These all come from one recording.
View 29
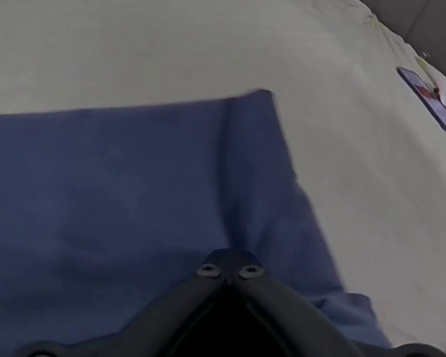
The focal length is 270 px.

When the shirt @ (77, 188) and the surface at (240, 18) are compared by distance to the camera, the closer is the shirt @ (77, 188).
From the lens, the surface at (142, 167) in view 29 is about 167 mm away.
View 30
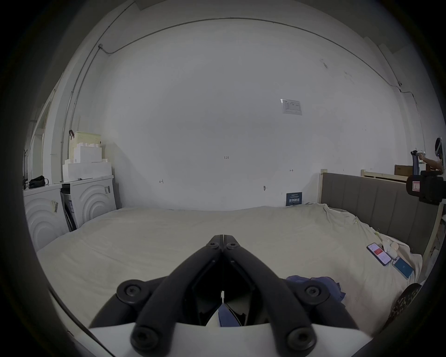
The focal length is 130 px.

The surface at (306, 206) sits 1028 mm from the camera.
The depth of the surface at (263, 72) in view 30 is 1031 mm.
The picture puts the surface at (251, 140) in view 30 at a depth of 1122 mm.
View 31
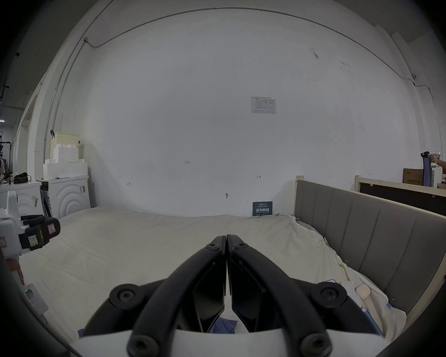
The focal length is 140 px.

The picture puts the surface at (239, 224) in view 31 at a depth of 971 mm.
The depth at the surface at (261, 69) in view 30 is 1026 mm.
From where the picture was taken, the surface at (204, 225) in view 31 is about 974 mm away.
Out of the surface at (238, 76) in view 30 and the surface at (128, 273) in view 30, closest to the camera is the surface at (128, 273) in view 30.
